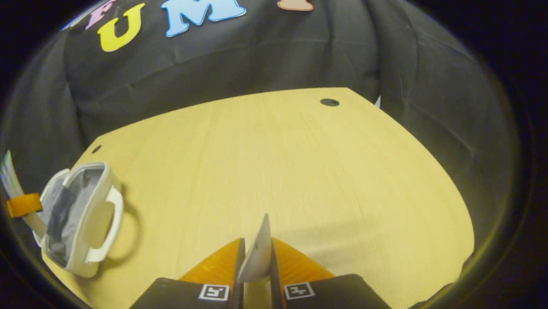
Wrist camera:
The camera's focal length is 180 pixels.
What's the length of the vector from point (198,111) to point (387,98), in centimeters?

74.9 cm.

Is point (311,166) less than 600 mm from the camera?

Yes.

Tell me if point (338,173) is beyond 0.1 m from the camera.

Yes.

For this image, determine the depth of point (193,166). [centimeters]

29.1 cm.

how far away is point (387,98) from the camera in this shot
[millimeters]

587 mm.

